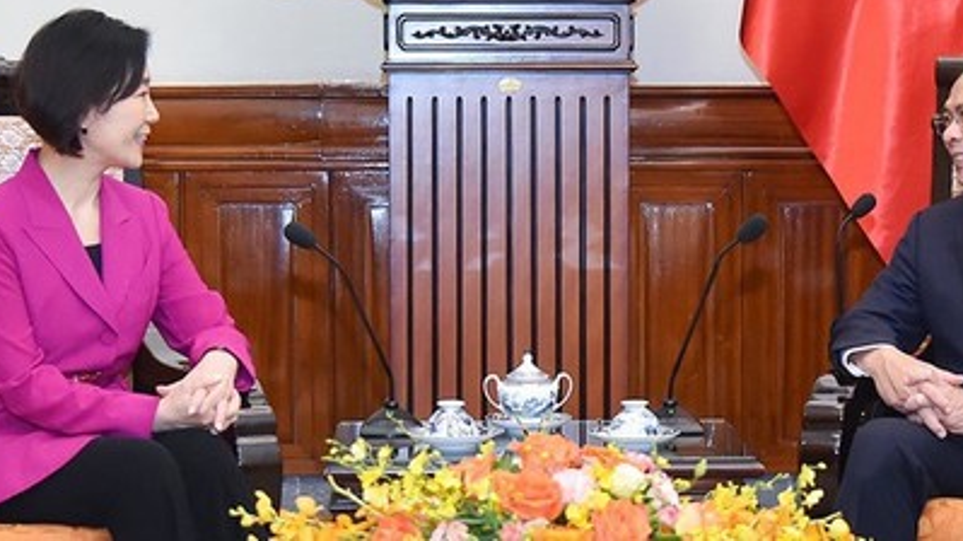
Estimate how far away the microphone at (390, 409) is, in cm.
323.8
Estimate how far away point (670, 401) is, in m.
3.21
